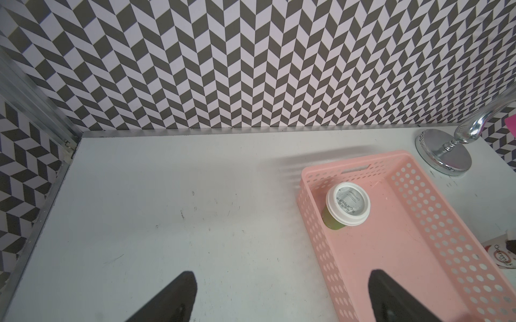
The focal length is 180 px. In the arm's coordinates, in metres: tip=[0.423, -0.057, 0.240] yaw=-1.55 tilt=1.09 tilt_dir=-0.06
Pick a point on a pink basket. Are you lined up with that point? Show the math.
Pink basket: at (412, 239)
Going straight down, the gripper lands at: (249, 296)
Offset right in the image ~ 0.326 m
Offset up in the image ~ 0.093 m
Image right, in the arm's axes = (cos(yaw), sin(yaw)) = (cos(-1.55), sin(-1.55)) = (0.021, -1.000)
Image up, in the arm's axes = (-sin(yaw), cos(yaw)) = (1.000, 0.021)
Move = offset right * image right + offset up * image up = 0.326 * (0.021, -1.000) + 0.093 * (1.000, 0.021) = (0.100, -0.324) m
Goal = tip + move = (0.423, -0.057) + (0.100, -0.324) = (0.523, -0.381) m
Length of the move = sqrt(0.100**2 + (-0.324)**2) = 0.339 m
Lined up (within 0.02 m)? 0.339 >= 0.02, so no
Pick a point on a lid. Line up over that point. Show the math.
Lid: at (348, 202)
Going straight down, the gripper lands at: (249, 296)
Offset right in the image ~ 0.157 m
Offset up in the image ~ 0.124 m
Image right, in the arm's axes = (cos(yaw), sin(yaw)) = (cos(-1.55), sin(-1.55)) = (0.021, -1.000)
Image up, in the arm's axes = (-sin(yaw), cos(yaw)) = (1.000, 0.021)
Move = offset right * image right + offset up * image up = 0.157 * (0.021, -1.000) + 0.124 * (1.000, 0.021) = (0.127, -0.154) m
Goal = tip + move = (0.423, -0.057) + (0.127, -0.154) = (0.550, -0.211) m
Length of the move = sqrt(0.127**2 + (-0.154)**2) = 0.200 m
Lined up before moving (within 0.02 m)? 0.200 >= 0.02, so no
